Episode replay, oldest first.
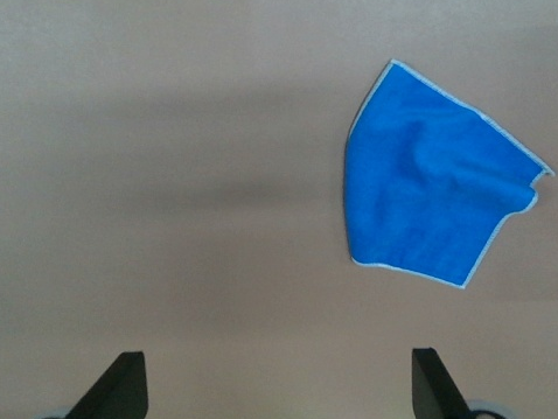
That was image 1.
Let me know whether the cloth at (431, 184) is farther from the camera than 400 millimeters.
Yes.
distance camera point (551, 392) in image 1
615 millimeters.
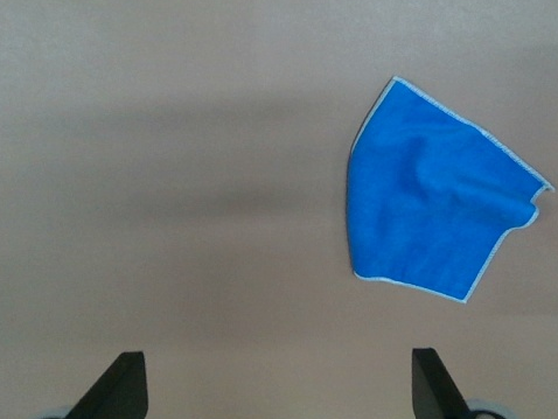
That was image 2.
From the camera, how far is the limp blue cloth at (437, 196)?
515 millimeters.
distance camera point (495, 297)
568 millimeters.
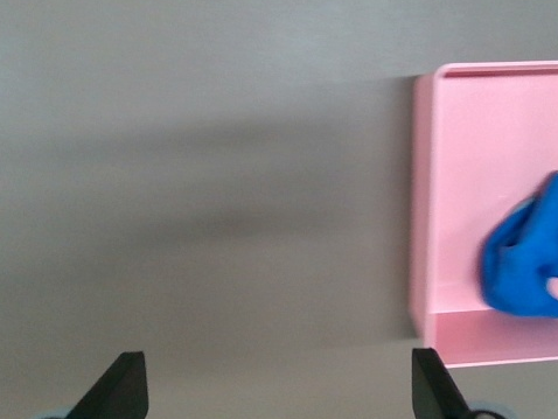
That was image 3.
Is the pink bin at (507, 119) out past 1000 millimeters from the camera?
No.
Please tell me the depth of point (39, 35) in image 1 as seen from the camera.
522 millimeters.
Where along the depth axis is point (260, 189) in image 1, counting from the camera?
557 millimeters.
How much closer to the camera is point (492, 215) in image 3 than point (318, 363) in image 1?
101 millimeters.
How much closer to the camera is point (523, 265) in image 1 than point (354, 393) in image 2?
91 millimeters.
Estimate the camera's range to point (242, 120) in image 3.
513 millimeters.
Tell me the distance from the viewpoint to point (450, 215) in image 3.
540 millimeters.
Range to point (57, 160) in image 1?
575 millimeters.
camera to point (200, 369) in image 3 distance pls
605 millimeters.
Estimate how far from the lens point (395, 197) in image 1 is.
530 millimeters.
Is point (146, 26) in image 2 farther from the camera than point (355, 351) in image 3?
No.
